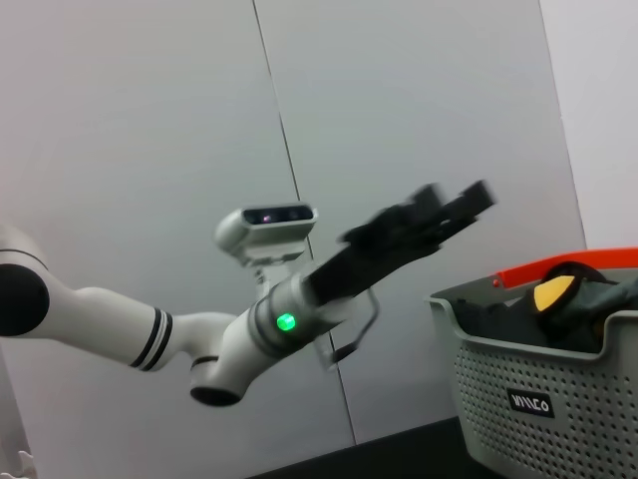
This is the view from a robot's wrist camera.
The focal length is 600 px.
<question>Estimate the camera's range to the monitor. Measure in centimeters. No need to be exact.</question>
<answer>This photo doesn't show any monitor.</answer>
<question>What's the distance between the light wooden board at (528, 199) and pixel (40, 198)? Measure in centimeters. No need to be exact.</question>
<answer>I can't find the light wooden board in this picture.</answer>
<question>Give the pixel coordinates of the box.</question>
<answer>(559, 399)</answer>
<question>How far is pixel (429, 355) to pixel (239, 308)? Measure in centimeters. No need to be exact.</question>
<answer>about 28 cm</answer>
<question>So how far is pixel (237, 127) from pixel (435, 376)? Measure in centimeters. No need to be exact.</question>
<answer>about 45 cm</answer>
